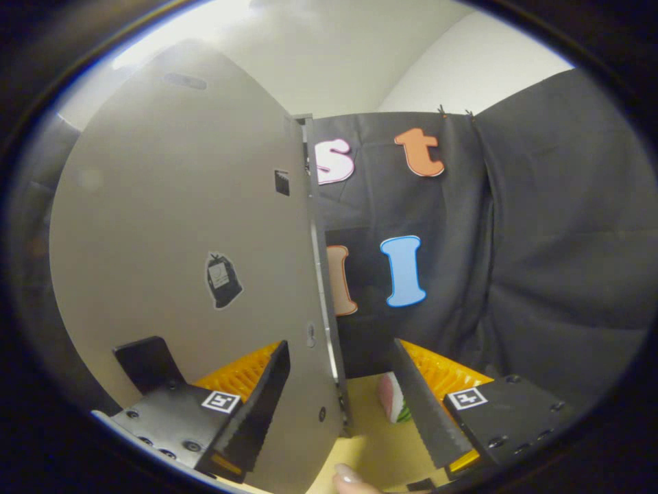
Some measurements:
The spot at [494, 280] sits 62.8 cm from the camera.
The spot at [419, 158] sits 69.4 cm from the camera.
The spot at [522, 303] sits 49.6 cm from the camera.
The spot at [480, 349] sits 65.1 cm from the camera.
